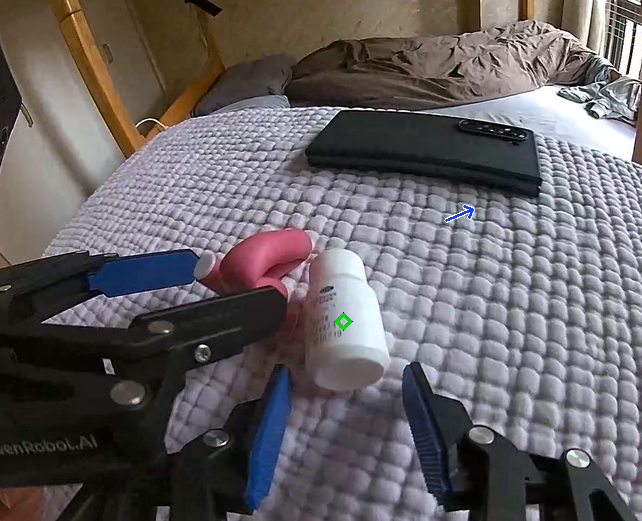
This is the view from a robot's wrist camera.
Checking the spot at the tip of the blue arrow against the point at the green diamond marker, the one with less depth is the point at the green diamond marker.
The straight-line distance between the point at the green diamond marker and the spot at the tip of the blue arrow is 10.9 cm.
